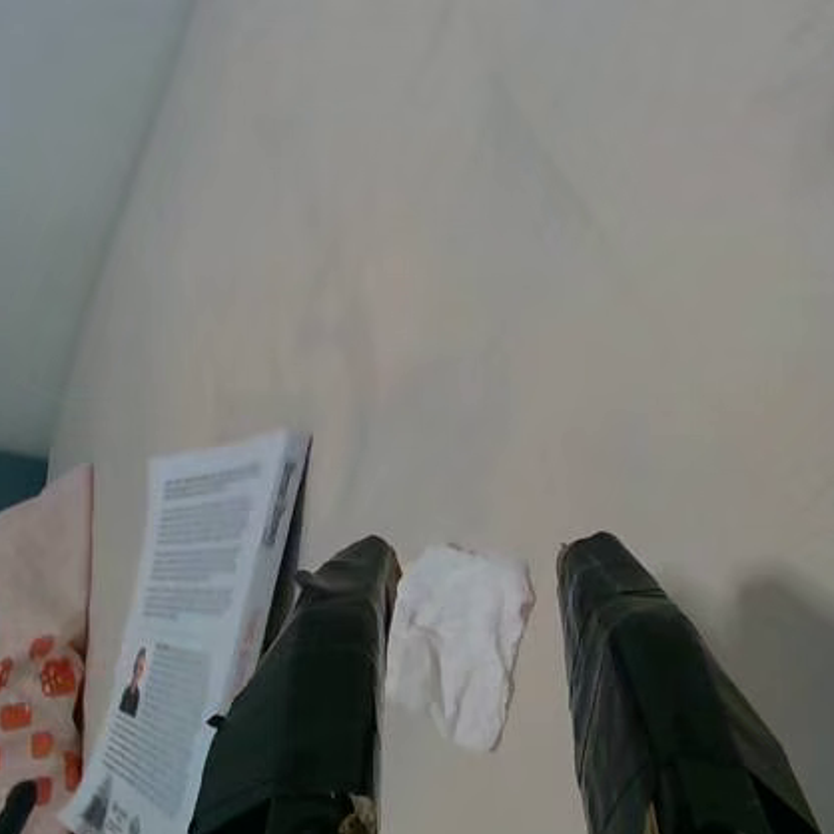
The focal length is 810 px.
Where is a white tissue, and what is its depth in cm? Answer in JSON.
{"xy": [461, 609], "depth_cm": 21.1}
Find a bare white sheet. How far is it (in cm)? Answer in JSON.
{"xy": [661, 274], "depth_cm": 17.6}
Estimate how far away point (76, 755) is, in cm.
73.3
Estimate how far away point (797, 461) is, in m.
0.137
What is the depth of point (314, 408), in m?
0.341
